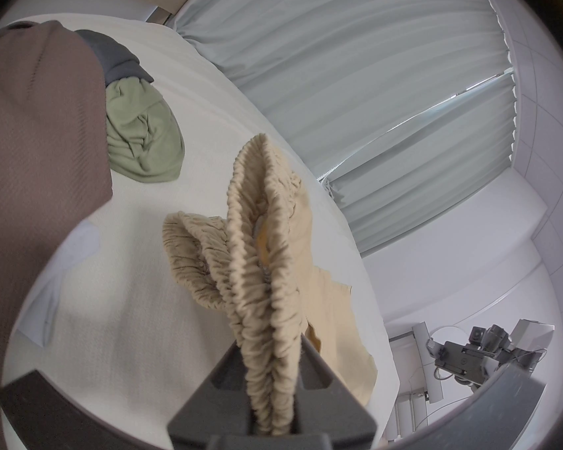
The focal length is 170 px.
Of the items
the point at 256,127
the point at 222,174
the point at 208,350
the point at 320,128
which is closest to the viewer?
the point at 208,350

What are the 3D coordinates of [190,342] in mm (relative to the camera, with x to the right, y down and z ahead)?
(-68, 89, 101)

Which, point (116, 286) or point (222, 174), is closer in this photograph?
point (116, 286)

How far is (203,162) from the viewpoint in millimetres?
221

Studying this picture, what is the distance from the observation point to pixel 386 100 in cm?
89.4

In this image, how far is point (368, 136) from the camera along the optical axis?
109.3 cm

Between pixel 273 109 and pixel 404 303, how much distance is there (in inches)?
87.83

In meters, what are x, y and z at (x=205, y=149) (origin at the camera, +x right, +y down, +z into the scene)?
(-0.116, -0.120, 0.241)

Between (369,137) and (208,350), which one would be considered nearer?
(208,350)

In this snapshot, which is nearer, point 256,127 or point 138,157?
point 138,157

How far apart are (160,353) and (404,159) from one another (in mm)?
1668

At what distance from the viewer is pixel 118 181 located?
0.359ft

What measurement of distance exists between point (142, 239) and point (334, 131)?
49.49 inches

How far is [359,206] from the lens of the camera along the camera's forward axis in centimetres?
160.2

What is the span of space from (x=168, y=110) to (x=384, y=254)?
2.322m

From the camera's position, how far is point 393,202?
60.66 inches

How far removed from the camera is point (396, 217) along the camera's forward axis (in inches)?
66.02

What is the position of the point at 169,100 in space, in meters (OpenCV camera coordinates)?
(-0.183, -0.215, 0.216)

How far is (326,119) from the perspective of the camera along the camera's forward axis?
1014 millimetres

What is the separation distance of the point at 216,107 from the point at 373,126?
1116 millimetres

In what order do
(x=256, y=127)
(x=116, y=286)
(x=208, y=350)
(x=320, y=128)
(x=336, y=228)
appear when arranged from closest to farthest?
(x=116, y=286) → (x=208, y=350) → (x=256, y=127) → (x=336, y=228) → (x=320, y=128)

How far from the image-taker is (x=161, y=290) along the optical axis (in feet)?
0.345

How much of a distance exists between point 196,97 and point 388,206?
1.789 metres
